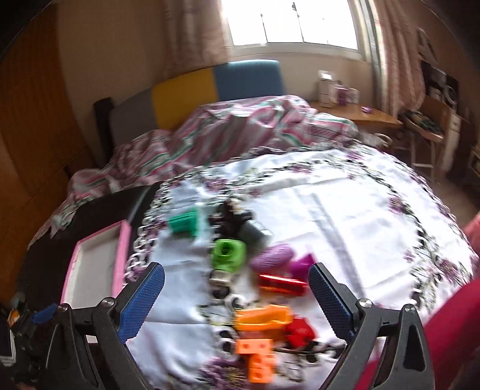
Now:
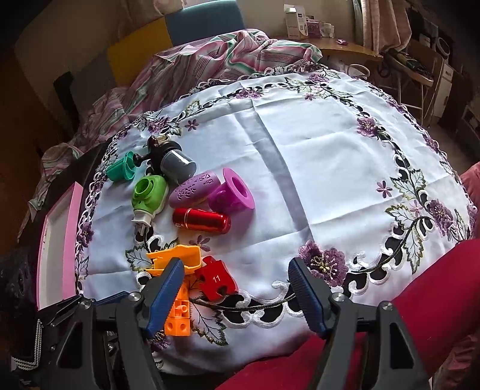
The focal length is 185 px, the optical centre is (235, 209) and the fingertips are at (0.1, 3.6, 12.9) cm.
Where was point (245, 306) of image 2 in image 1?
[319, 349]
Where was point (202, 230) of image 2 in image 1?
[284, 293]
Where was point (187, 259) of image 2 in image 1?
[274, 317]
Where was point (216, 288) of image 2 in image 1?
[300, 338]
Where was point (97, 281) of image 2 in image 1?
[161, 330]
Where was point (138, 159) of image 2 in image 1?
[210, 219]
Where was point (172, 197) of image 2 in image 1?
[254, 263]
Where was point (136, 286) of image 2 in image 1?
[214, 339]
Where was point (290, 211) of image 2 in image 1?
[349, 278]
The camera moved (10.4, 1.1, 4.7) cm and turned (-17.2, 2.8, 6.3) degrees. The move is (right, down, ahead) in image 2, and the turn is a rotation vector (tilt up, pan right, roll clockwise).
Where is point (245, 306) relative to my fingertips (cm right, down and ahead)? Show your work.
In image 1: (319, 349)
Lens distortion: too large to triangulate
Depth ~ 16.4 cm
Right of the camera ~ 0.9 cm
Down from the camera ~ 9.6 cm
From the fingertips = (right, down, depth) - fingertips = (0.9, 9.6, 16.4) - (0.1, 3.6, 12.9) = (0.8, 6.0, 3.5) cm
Is that point where the fingertips would close? no
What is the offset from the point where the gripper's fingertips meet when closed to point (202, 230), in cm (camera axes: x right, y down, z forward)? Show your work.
In image 1: (284, 293)
Lens distortion: too large to triangulate
Depth ~ 21.2 cm
Right of the camera = (x - centre x) * depth / focal length = (202 - 235) * 21.2 / 185 = -3.8 cm
Down from the camera = (y - centre y) * depth / focal length = (230 - 209) * 21.2 / 185 = 2.4 cm
From the fingertips = (right, down, depth) - fingertips = (-3.8, 2.4, 21.2) - (0.1, 3.6, 12.9) = (-3.9, -1.2, 8.3) cm
Is that point where the fingertips would close? no
